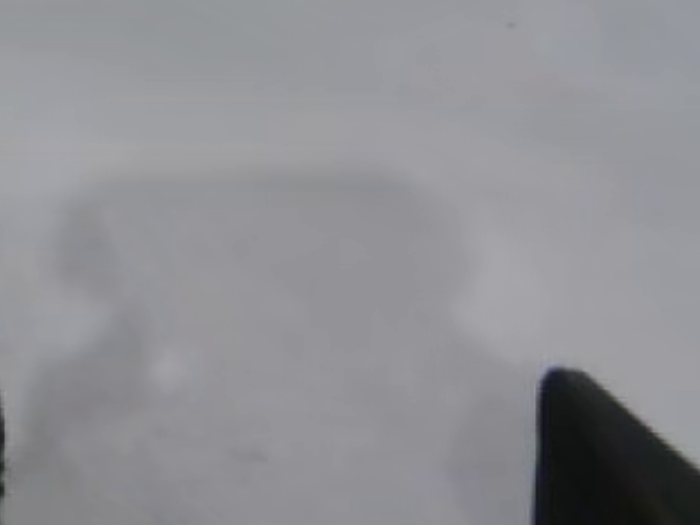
Q: Depth of pixel <160, 399> from the viewer?
A: 23.3 cm
Q: Estimate how far from the lens pixel <485, 424> is.
A: 23.6 cm
Q: Quick check: how far is pixel <160, 399> from pixel <79, 517>?
A: 2.7 cm
Q: For the log: distance between pixel <568, 111> and pixel <41, 190>?
A: 11.2 cm
Q: Looking at this photo, what's the depth of pixel <568, 111>?
A: 24.6 cm
Q: How far apart, point to point, are pixel <307, 228> and pixel <485, 424>?
A: 5.3 cm
Q: 50 cm — is pixel <352, 370> closer than that to the camera? Yes or no?
A: Yes
